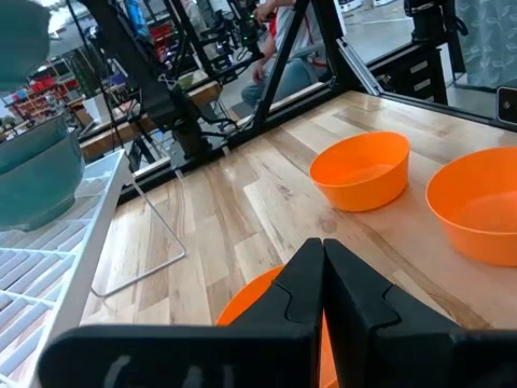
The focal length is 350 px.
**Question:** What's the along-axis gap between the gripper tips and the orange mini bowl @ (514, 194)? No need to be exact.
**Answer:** Around 212 mm.

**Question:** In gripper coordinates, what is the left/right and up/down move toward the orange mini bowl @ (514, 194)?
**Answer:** Right 195 mm, then down 54 mm.

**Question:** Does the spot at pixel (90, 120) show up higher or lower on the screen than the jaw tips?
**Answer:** Higher.

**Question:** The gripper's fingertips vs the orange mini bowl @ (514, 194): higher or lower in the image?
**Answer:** Lower.

